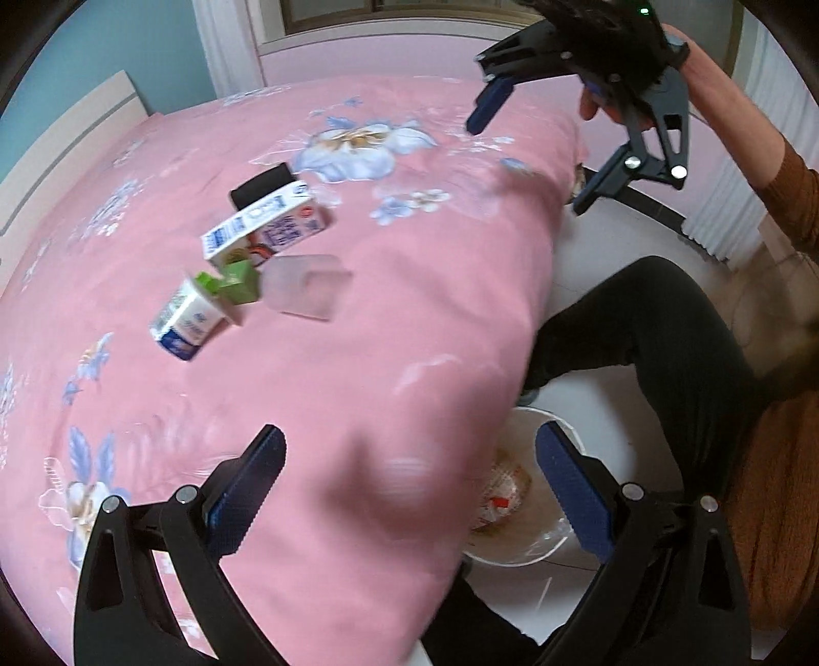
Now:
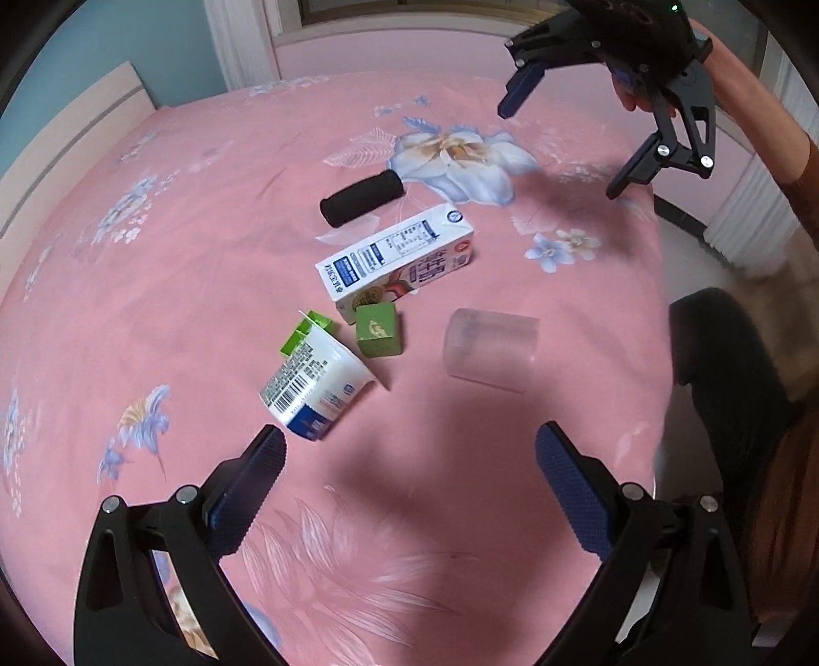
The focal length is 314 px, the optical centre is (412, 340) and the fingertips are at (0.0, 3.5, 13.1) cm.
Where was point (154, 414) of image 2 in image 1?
[101, 352]
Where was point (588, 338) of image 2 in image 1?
[402, 276]
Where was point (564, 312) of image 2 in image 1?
[383, 255]
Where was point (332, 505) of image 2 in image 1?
[183, 409]
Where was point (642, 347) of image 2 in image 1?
[476, 286]
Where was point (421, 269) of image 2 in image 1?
[275, 234]
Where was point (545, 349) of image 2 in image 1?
[354, 286]
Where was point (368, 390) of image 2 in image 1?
[224, 325]
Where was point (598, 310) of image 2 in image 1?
[424, 252]
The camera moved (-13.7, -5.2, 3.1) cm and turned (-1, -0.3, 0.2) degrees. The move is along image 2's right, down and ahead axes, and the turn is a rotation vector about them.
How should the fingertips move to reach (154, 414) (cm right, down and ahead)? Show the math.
Same point in image 1: (101, 352)
Lens distortion: too large to triangulate
Depth: about 20.1 cm
Right of the camera: about -22.8 cm
Down from the camera: about 6.5 cm
Offset = (right, down, depth) - fingertips = (-22.8, 6.5, 20.1) - (0.0, 3.5, 13.1) = (-22.8, 3.0, 7.0) cm
Would the fingertips close on that exact spot? no
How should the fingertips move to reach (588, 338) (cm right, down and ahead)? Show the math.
Same point in image 1: (402, 276)
Lens distortion: too large to triangulate
Depth: about 20.7 cm
Right of the camera: about 13.1 cm
Down from the camera: about -0.1 cm
Offset = (right, down, depth) - fingertips = (13.1, -0.1, 20.7) - (0.0, 3.5, 13.1) = (13.1, -3.6, 7.6) cm
Would the fingertips close on that exact spot? no
